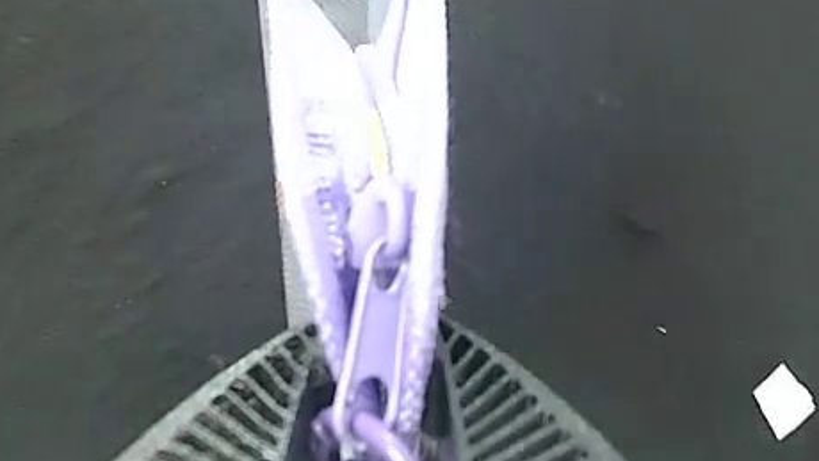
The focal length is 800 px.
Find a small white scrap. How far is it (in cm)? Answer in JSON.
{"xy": [784, 403], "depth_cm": 34.6}
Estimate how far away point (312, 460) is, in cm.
11.6
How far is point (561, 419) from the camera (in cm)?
10.5
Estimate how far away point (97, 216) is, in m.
0.34
